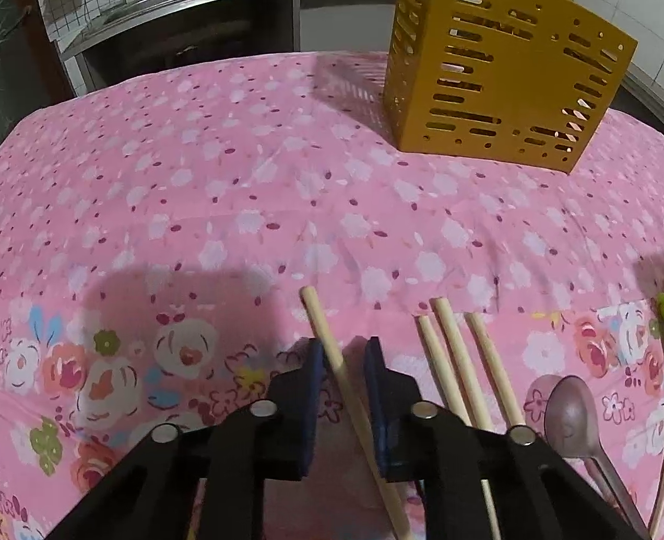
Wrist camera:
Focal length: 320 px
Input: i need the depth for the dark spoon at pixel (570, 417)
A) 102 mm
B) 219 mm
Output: A
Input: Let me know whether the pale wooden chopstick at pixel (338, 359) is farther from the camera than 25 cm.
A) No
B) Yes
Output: A
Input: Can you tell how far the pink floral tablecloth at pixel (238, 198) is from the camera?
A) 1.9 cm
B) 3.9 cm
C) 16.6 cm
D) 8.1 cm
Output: C
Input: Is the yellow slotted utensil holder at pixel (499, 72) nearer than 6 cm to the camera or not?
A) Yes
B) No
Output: B
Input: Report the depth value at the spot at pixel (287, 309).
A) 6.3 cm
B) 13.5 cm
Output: B
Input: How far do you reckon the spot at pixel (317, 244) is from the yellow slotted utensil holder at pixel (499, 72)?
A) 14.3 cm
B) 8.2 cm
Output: A
